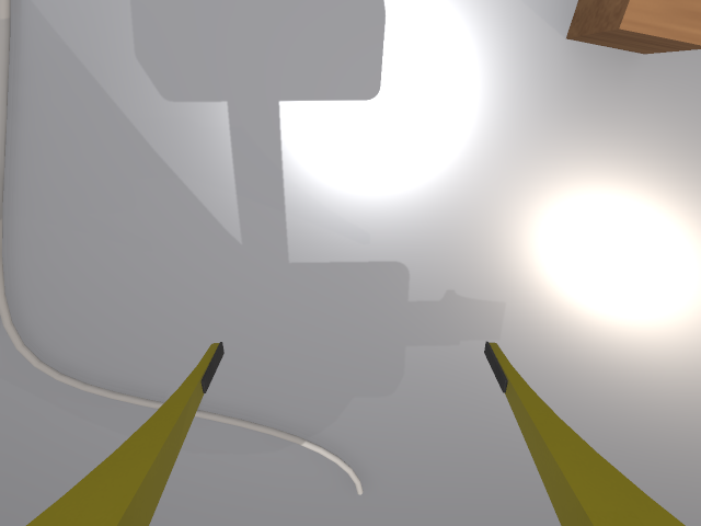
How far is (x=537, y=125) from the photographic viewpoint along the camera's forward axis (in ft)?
0.585

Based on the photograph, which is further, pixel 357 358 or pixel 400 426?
pixel 400 426

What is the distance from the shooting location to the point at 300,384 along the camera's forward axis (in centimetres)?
23.1

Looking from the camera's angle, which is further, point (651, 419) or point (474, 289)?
point (651, 419)

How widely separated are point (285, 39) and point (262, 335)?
139 mm

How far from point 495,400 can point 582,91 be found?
0.166 meters

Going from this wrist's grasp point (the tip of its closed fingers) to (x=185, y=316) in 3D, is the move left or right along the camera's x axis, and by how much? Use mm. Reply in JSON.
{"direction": "left", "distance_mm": 86}

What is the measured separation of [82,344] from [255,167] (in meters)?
0.135

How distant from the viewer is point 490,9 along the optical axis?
160mm

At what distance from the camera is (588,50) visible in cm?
16.7

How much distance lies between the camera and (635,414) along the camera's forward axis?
0.812ft

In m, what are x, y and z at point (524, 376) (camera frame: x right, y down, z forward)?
(0.098, 0.064, 0.233)

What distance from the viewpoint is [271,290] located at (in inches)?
8.15

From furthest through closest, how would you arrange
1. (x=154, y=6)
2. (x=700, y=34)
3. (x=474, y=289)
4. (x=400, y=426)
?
1. (x=400, y=426)
2. (x=474, y=289)
3. (x=154, y=6)
4. (x=700, y=34)

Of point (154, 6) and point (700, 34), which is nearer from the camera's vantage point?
point (700, 34)

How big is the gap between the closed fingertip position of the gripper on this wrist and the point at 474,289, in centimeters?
8.3

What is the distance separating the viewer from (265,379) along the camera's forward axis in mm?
229

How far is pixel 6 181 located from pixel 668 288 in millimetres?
321

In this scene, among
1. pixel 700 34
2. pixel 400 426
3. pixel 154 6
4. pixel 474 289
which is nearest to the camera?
pixel 700 34

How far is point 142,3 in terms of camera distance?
15.6 centimetres

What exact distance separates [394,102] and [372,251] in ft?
0.222

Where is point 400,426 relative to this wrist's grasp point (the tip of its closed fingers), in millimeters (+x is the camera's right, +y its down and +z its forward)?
(28, 65, 88)

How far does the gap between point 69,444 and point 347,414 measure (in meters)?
0.166

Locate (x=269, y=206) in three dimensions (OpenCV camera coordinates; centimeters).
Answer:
(-3.7, -2.6, 18.9)

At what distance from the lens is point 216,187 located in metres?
0.185

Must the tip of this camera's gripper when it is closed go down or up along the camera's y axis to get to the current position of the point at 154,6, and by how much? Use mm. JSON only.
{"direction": "up", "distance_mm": 130}

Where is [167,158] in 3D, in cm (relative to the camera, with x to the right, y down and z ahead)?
(-8.0, -4.6, 17.9)
